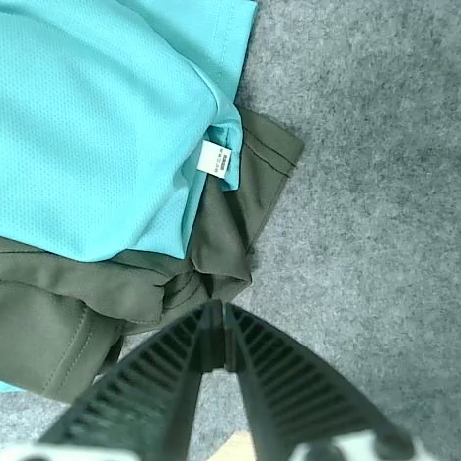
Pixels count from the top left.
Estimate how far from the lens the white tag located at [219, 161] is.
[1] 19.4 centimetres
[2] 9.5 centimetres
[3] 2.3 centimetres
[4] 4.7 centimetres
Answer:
1
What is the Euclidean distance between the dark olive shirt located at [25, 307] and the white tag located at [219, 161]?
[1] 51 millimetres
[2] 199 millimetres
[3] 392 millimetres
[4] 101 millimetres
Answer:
4
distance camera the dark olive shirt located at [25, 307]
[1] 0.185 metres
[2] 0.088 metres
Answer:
1
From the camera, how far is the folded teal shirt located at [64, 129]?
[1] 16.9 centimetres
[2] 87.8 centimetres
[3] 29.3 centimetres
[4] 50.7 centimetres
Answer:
1
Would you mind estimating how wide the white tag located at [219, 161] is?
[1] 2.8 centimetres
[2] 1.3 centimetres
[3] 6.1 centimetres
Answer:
2
